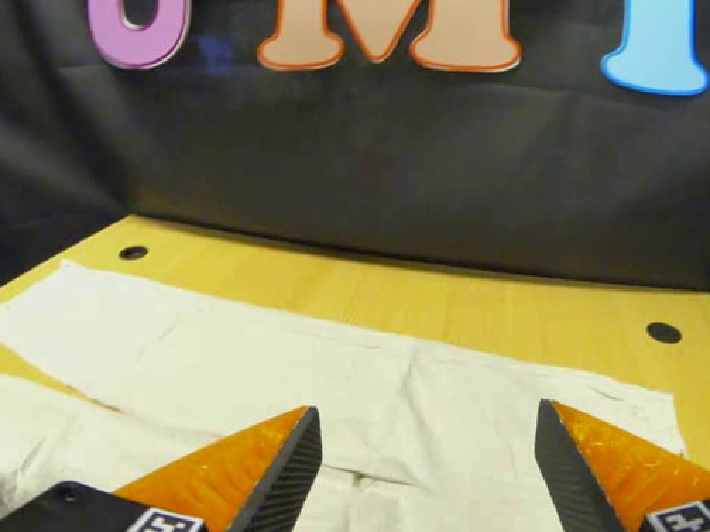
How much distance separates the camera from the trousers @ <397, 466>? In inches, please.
It's about 14.1 inches away.
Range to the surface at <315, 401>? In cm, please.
Maybe 43.3 centimetres.
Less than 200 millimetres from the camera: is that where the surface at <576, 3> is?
no
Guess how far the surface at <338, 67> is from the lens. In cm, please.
Looks like 52.7 centimetres.
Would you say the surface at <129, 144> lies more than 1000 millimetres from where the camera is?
no
